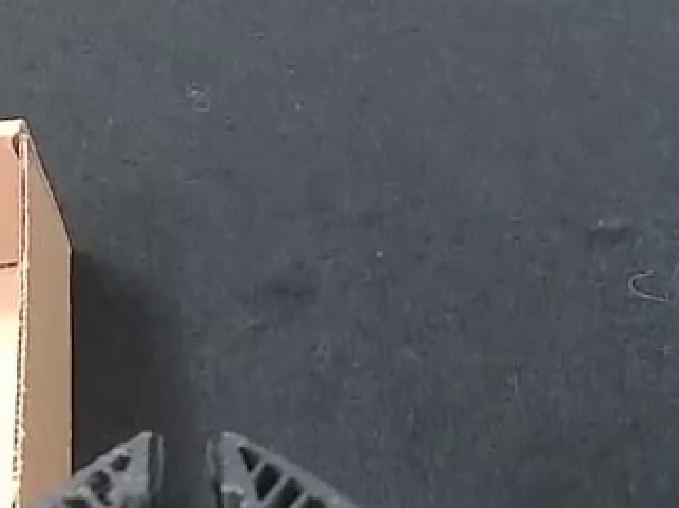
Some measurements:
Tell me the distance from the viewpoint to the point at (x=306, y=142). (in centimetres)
Estimated at 29.1 cm.
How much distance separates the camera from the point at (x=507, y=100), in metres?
About 0.299 m from the camera.
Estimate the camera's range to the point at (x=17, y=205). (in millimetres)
239 mm, roughly.
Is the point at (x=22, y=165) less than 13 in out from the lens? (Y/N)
Y
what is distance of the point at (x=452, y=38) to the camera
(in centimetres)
Around 31.6 cm.
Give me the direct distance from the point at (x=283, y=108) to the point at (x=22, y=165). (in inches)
3.9 in or so.
